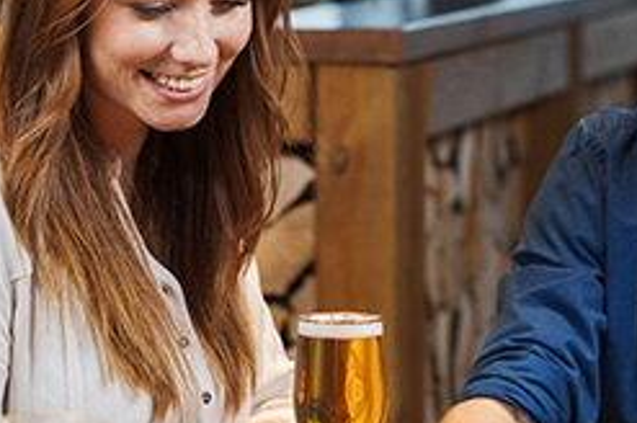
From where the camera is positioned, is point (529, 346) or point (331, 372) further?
point (529, 346)

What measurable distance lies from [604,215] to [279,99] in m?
0.46

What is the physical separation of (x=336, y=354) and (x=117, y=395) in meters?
0.39

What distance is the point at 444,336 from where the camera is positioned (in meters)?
4.11

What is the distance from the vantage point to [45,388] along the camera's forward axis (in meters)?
2.02

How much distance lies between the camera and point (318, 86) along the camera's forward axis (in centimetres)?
356

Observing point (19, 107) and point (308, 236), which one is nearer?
point (19, 107)

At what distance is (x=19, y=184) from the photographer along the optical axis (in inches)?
80.3

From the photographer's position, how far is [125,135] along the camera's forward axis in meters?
2.22

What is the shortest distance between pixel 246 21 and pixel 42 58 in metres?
0.23

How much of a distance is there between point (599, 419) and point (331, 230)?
117 centimetres

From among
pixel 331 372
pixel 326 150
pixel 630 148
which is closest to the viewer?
pixel 331 372

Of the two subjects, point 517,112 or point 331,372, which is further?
point 517,112

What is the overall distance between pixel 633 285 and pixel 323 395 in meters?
0.82

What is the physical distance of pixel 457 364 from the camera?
4.30 metres

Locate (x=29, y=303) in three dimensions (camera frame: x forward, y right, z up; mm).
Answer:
(2019, -287, -91)

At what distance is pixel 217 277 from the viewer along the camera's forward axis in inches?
88.0

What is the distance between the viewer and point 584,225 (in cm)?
251

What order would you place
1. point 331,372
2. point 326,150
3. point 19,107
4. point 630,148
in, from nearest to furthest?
point 331,372, point 19,107, point 630,148, point 326,150

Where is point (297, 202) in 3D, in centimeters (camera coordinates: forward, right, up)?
(363, -4, 2)

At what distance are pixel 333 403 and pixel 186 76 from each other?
515 millimetres

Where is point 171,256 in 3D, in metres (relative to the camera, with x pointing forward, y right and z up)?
(2.26, -0.16, -0.05)

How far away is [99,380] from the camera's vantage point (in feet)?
6.70
